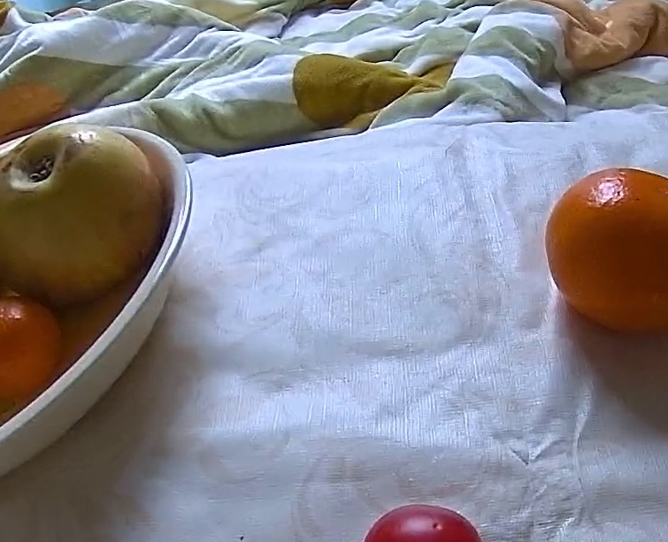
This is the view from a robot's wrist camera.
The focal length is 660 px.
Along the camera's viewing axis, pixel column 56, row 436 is 8 inches out.
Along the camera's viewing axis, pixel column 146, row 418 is 8 inches out.
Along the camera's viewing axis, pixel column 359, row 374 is 8 inches out.
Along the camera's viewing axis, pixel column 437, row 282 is 9 inches out.
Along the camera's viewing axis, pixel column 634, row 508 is 6 inches out.
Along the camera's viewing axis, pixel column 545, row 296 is 8 inches out.
